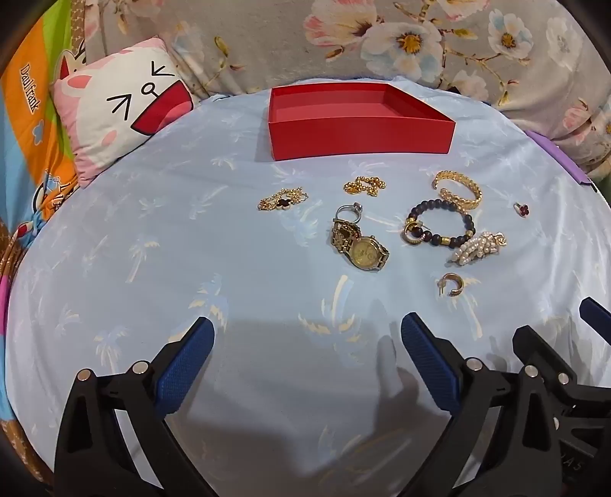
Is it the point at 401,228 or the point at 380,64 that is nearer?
the point at 401,228

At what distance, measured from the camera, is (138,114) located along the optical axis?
0.361 metres

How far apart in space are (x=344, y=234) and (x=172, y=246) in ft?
0.474

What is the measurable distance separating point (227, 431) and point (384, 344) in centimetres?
10.0

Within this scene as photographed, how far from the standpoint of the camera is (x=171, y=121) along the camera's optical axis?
43.7 cm

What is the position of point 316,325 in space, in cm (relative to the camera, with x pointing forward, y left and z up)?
(13.2, -0.6, -4.5)

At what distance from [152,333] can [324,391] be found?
11.9 cm

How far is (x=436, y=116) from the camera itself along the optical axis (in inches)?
10.47

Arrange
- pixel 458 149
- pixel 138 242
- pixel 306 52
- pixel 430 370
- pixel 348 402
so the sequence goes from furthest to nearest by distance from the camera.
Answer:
pixel 306 52 → pixel 458 149 → pixel 138 242 → pixel 348 402 → pixel 430 370

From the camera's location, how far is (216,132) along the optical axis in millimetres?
365

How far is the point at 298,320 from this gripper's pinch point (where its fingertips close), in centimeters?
1.0

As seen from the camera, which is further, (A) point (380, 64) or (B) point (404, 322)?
(A) point (380, 64)

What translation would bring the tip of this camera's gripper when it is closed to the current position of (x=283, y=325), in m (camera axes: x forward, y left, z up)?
(0.003, 0.013, -0.011)

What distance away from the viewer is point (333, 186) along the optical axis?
22.1 cm

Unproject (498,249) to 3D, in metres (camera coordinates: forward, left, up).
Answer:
(0.155, -0.169, -0.001)

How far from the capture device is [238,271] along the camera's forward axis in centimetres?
16.1

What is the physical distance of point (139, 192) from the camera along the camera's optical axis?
10.07 inches

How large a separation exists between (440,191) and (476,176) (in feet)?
0.307

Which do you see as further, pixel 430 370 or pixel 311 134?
pixel 311 134

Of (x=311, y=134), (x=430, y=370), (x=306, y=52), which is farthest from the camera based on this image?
(x=306, y=52)

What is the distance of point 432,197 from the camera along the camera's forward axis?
0.204m

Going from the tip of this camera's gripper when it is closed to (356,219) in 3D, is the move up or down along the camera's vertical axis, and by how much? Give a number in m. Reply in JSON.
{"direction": "up", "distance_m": 0.059}

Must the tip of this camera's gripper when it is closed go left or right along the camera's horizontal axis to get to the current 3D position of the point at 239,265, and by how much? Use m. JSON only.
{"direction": "left", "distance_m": 0.047}

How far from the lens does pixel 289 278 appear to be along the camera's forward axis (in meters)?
0.155

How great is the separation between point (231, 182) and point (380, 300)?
192 mm

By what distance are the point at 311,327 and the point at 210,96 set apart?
70.3cm

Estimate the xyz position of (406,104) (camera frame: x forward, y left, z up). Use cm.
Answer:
(34.4, -18.4, 26.3)
